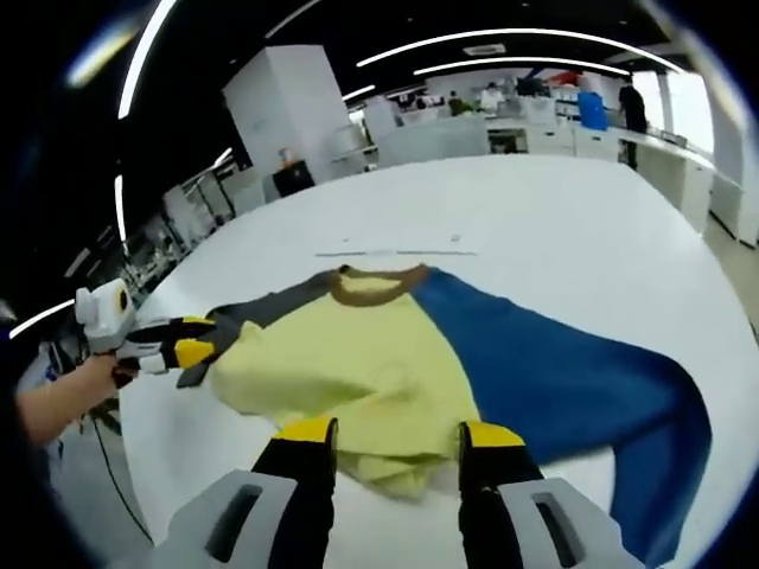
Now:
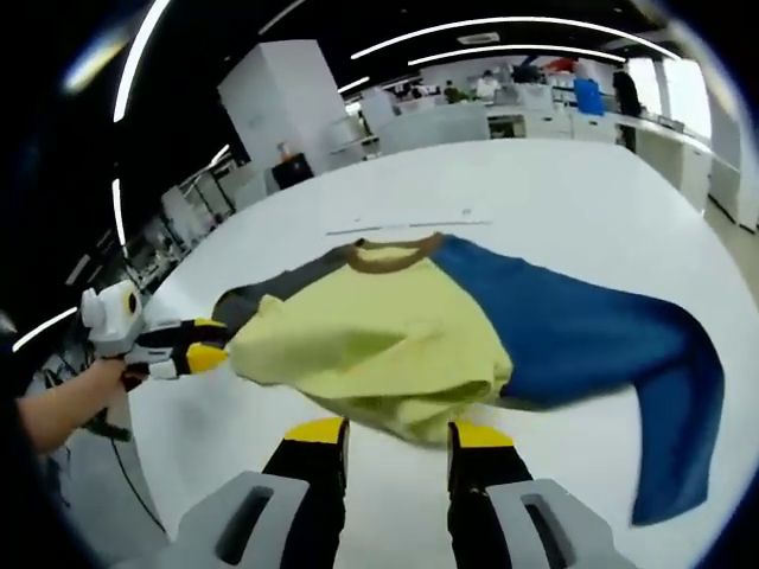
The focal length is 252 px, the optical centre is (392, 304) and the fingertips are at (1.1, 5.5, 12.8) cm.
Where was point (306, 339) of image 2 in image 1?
[283, 374]
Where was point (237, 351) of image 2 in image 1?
[219, 377]
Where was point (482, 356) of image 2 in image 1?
[452, 415]
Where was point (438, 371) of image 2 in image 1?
[406, 431]
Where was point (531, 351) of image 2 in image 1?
[507, 409]
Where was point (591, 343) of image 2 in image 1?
[573, 400]
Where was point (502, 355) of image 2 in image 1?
[474, 414]
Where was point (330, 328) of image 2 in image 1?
[306, 365]
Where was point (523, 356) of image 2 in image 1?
[497, 414]
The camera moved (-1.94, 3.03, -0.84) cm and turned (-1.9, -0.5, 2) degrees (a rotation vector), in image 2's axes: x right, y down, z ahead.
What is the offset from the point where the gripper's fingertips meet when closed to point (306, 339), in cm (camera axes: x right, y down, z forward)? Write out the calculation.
Match in image 1: (283, 374)
Lens distortion: too large to triangulate
Estimated depth ~ 20.6 cm
Right of the camera ~ -7.4 cm
Down from the camera ~ 3.0 cm
From the fingertips = (right, down, depth) - fingertips = (-7.4, 3.0, 20.6) - (1.1, 5.5, 12.8) = (-8.5, -2.5, 7.8) cm
Would closing now pinch that exact spot? no
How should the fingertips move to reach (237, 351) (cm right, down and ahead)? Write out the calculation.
Match in image 1: (219, 377)
Lens distortion: too large to triangulate
Estimated depth ~ 25.1 cm
Right of the camera ~ -18.1 cm
Down from the camera ~ 5.4 cm
From the fingertips = (right, down, depth) - fingertips = (-18.1, 5.4, 25.1) - (1.1, 5.5, 12.8) = (-19.2, -0.1, 12.3) cm
Would closing now pinch that exact spot? no
